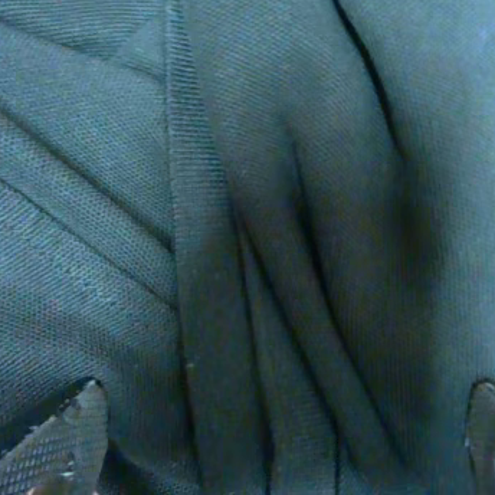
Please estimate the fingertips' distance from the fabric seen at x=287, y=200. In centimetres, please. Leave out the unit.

4.5

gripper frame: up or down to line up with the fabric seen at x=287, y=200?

up

